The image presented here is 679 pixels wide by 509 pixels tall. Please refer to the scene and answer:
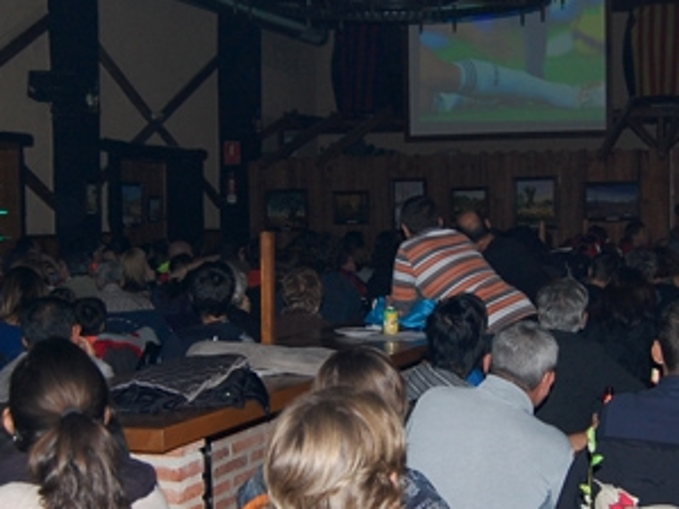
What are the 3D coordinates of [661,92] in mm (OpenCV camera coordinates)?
(4116, -2074, 14074)

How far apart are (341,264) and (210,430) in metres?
6.07

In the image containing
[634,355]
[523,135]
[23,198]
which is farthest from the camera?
[523,135]

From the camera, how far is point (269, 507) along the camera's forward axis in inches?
83.4

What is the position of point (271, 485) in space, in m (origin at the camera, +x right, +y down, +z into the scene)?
(-0.12, 0.42, 2.09)

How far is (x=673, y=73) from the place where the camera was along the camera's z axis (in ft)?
45.8

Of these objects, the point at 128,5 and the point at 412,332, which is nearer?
the point at 412,332

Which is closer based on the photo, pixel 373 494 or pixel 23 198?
pixel 373 494

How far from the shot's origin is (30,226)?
495 inches

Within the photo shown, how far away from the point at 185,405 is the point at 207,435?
15 centimetres

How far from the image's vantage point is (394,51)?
16.6 metres

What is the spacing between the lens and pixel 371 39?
16.6 meters

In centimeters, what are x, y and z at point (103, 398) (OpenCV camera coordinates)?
(-62, 38, 310)

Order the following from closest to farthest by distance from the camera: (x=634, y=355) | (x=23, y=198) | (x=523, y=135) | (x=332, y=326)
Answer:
(x=634, y=355) → (x=332, y=326) → (x=23, y=198) → (x=523, y=135)

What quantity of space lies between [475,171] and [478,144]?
1.30 metres

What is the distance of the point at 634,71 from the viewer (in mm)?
14388

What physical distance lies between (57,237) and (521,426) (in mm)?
9933

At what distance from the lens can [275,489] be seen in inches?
81.4

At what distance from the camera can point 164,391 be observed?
4.40 m

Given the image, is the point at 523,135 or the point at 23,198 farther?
the point at 523,135

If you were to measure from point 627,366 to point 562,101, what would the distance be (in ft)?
29.1

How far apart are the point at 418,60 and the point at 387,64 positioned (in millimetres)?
1374

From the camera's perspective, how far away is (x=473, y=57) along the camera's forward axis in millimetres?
14891
